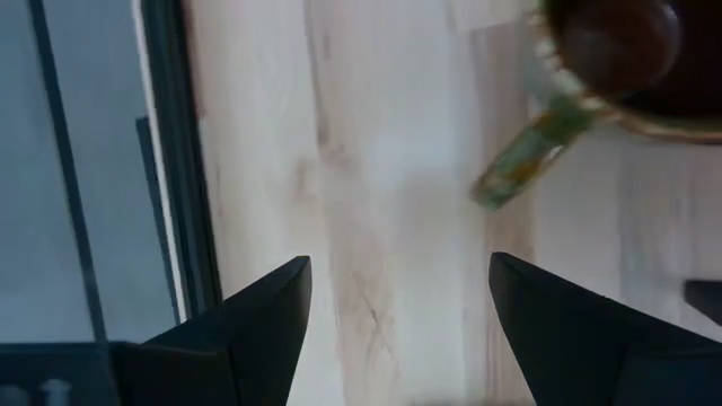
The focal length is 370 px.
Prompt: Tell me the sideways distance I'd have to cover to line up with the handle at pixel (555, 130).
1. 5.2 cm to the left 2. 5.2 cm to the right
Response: 2.

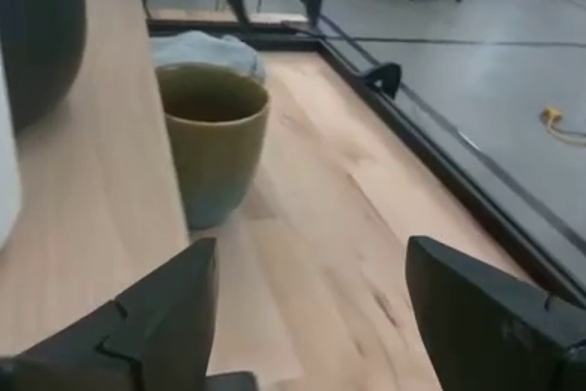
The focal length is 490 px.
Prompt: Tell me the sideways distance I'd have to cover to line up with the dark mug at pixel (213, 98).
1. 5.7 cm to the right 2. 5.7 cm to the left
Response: 2.

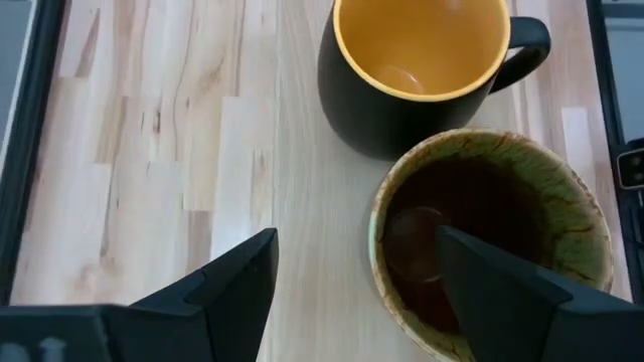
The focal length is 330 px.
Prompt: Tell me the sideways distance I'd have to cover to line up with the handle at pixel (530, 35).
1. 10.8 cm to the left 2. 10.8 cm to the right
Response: 2.

